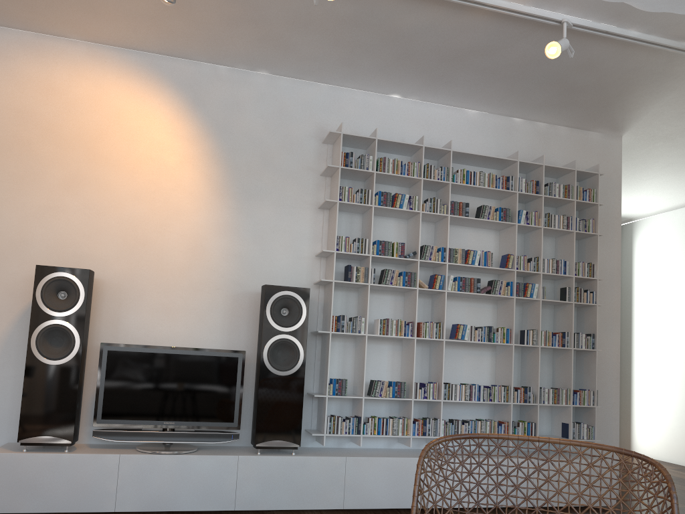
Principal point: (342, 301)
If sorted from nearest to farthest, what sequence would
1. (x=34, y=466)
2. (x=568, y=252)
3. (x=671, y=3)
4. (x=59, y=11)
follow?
(x=671, y=3), (x=34, y=466), (x=59, y=11), (x=568, y=252)

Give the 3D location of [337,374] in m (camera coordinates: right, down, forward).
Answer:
(-0.03, 0.49, 3.94)

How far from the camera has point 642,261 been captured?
695 centimetres

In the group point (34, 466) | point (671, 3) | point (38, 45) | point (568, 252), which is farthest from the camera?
point (568, 252)

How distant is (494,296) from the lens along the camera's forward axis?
405 cm

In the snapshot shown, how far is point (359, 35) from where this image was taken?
344 centimetres

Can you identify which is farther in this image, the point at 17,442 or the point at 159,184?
the point at 159,184

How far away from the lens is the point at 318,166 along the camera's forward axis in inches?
159

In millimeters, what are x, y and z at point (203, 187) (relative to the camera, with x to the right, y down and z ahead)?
(-894, -732, 3809)

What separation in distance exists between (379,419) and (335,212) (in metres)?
1.36

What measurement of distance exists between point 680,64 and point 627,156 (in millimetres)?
1610

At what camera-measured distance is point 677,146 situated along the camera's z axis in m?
4.83

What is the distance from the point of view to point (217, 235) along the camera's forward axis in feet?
12.5

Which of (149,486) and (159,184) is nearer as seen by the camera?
(149,486)

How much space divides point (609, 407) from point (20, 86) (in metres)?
4.58

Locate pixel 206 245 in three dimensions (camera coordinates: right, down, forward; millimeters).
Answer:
(-871, -355, 3785)

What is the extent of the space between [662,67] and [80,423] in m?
4.12

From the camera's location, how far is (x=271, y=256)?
3889 millimetres

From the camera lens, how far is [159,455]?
3.28 metres

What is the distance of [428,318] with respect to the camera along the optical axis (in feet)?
13.6

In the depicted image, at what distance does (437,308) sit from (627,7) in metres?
2.03

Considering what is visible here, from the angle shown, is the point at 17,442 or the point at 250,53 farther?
the point at 250,53

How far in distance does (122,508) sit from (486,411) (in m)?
2.46
